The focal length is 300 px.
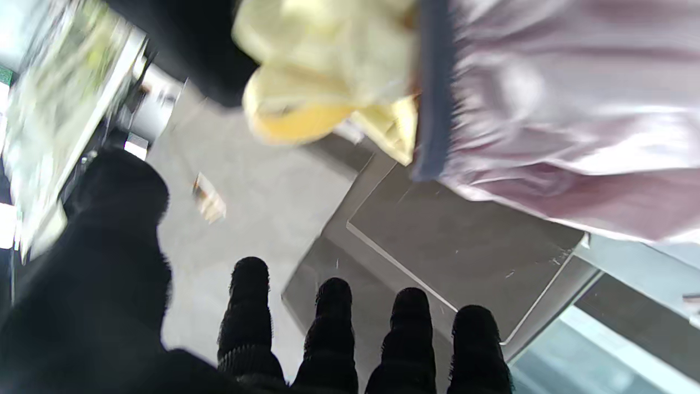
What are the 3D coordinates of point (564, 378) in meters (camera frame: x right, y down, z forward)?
(0.275, 0.232, 0.390)

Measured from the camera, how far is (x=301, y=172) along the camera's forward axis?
2.435 feet

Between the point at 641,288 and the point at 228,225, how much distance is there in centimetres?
80.1

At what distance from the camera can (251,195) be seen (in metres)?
0.795

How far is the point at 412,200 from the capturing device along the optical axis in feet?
1.829

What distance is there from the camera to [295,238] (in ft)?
2.216

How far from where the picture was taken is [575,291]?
1.362 ft

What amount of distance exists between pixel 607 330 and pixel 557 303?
59mm

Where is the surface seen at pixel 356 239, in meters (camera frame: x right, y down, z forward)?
(0.011, 0.082, 0.586)

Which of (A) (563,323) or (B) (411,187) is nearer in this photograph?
(A) (563,323)

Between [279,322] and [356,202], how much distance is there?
0.293 m

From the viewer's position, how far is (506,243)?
465 millimetres

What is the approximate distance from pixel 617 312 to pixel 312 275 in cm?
46.6

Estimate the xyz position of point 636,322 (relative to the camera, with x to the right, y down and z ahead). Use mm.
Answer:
(355, 156, 380)

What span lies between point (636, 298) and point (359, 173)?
0.464 metres

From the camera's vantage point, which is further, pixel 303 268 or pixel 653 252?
pixel 303 268

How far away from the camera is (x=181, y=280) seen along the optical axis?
0.790 meters

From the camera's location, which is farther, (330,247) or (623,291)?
(330,247)

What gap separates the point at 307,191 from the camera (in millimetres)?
713

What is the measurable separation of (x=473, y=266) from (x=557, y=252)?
11.3 centimetres

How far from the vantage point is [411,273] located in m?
0.506
